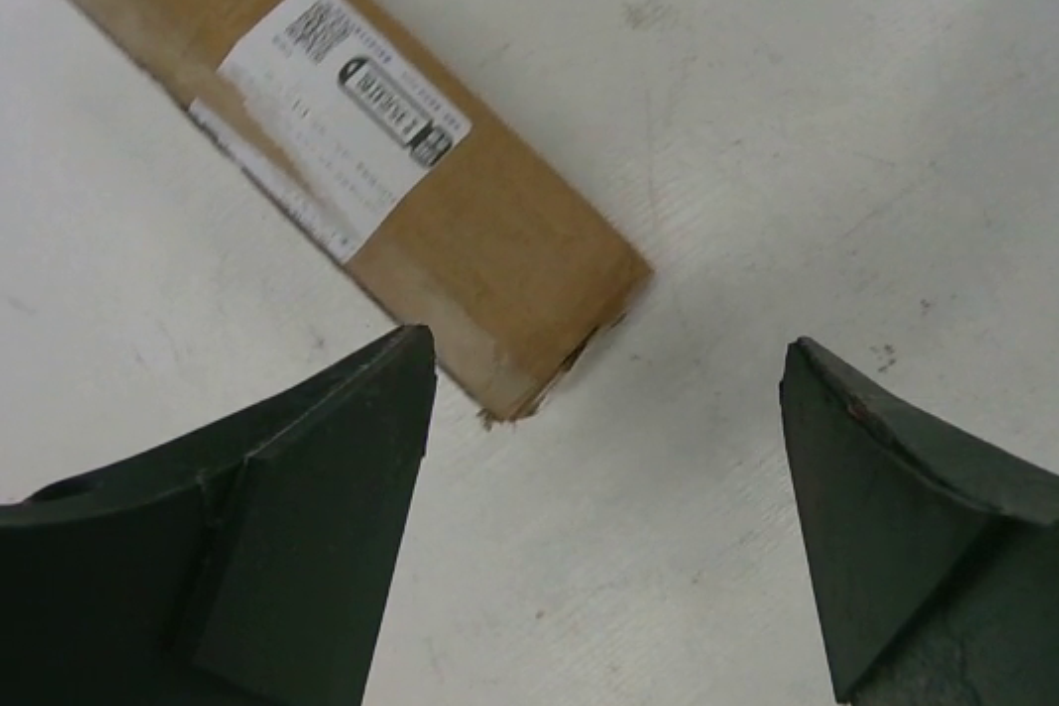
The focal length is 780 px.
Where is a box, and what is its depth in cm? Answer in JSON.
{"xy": [314, 90], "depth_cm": 25.2}
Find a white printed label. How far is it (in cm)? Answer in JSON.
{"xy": [363, 125], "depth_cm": 25.1}
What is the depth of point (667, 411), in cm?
31.3
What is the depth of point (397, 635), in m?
0.31
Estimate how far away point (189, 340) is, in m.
0.32
